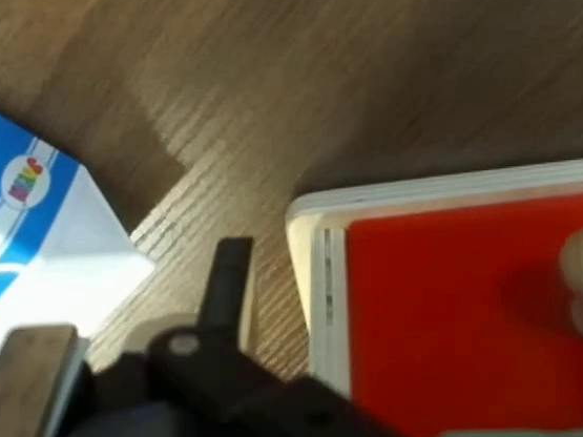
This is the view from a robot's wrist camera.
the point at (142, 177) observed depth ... 9 inches.
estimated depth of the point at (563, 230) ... 7 inches.
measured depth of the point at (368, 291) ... 7 inches.
